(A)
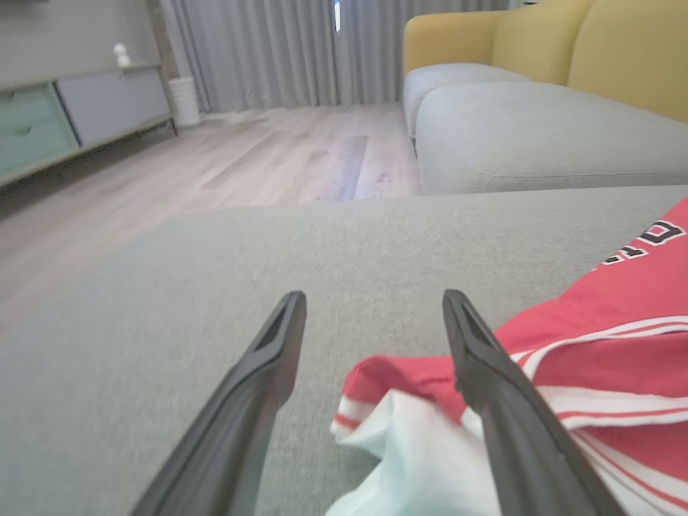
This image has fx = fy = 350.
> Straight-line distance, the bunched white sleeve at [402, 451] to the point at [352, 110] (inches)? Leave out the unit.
130.8
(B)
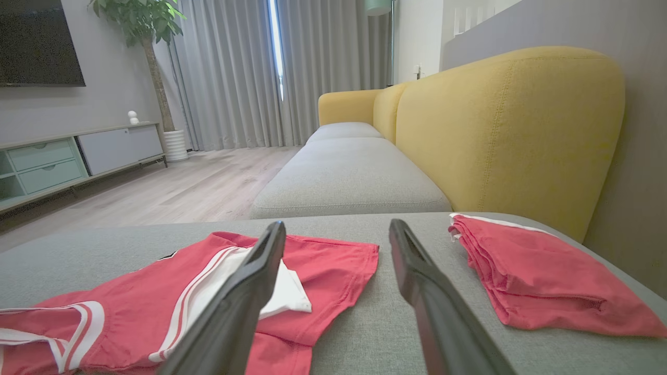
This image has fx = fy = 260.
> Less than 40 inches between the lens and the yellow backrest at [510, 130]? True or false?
True
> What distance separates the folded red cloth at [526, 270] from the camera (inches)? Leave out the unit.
10.1
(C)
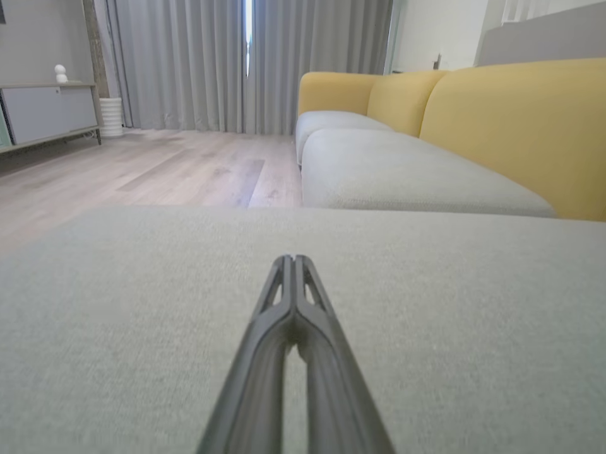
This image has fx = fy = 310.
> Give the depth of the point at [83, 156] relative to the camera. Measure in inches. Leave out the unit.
86.7
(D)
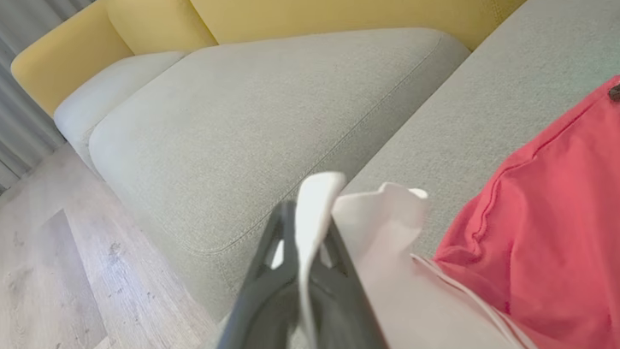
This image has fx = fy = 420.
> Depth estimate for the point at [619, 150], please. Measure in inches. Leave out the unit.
10.8
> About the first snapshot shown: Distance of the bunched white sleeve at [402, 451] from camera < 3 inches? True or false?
False
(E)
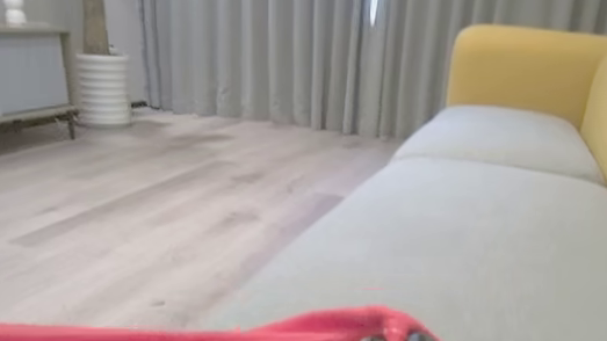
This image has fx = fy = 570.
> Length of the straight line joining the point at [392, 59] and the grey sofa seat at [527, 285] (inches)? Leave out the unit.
115.4
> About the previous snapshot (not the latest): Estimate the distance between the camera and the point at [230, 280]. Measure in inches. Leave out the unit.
20.4
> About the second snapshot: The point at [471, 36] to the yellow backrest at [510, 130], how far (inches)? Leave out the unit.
39.1
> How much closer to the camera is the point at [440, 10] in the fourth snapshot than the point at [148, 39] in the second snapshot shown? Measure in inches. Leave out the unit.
78.4
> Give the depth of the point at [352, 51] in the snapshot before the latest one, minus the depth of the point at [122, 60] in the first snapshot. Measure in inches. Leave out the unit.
-67.9
